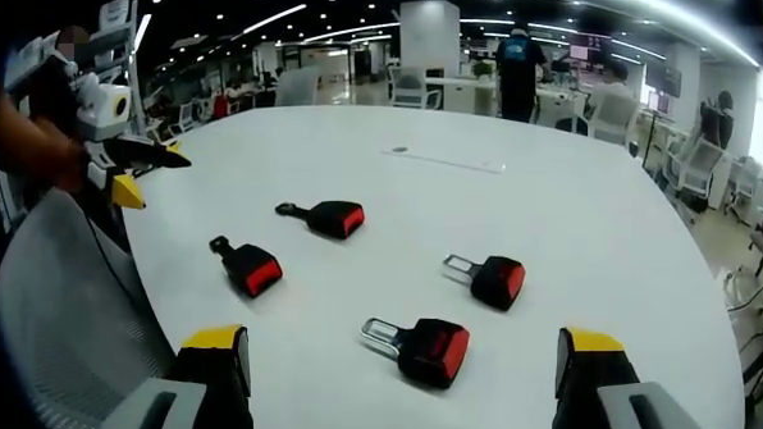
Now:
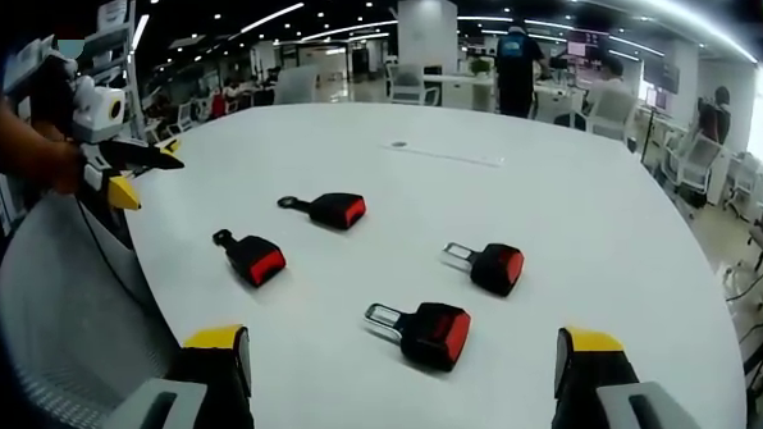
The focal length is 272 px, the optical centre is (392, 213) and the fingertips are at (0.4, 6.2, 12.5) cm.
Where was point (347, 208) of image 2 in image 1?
[345, 216]
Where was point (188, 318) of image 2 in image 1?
[185, 325]
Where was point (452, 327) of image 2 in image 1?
[450, 345]
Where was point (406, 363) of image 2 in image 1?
[403, 379]
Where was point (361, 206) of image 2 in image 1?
[360, 215]
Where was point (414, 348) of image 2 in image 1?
[411, 365]
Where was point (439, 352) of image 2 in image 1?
[437, 370]
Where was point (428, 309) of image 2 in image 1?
[426, 325]
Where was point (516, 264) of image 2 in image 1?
[517, 279]
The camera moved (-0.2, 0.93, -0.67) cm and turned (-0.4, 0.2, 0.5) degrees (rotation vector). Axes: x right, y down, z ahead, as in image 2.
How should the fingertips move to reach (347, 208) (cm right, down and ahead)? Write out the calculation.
In image 1: (345, 216)
Lens distortion: small
Corrected for the turn = (345, 216) rotated by (0.4, -0.2, -0.5) degrees = (344, 215)
Shift in y = 215 − 208 = 7 px, too small to triangulate
Depth by eye ≈ 35.5 cm
Right of the camera = (x − centre x) × depth / focal length = (347 − 392) × 35.5 / 272 = -5.9 cm
Down from the camera = (y − centre y) × depth / focal length = (208 − 213) × 35.5 / 272 = -0.7 cm
From the fingertips = (right, down, depth) − fingertips = (-5.9, -0.7, 35.5) − (0.4, 6.2, 12.5) = (-6.3, -6.9, 23.0) cm
Would the fingertips close on that exact spot? no
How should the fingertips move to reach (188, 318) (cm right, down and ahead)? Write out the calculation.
In image 1: (185, 325)
Lens distortion: too large to triangulate
Depth by eye ≈ 22.2 cm
Right of the camera ≈ -22.7 cm
Down from the camera ≈ 11.7 cm
From the fingertips = (right, down, depth) − fingertips = (-22.7, 11.7, 22.2) − (0.4, 6.2, 12.5) = (-23.1, 5.5, 9.7) cm
Would the fingertips close on that exact spot? no
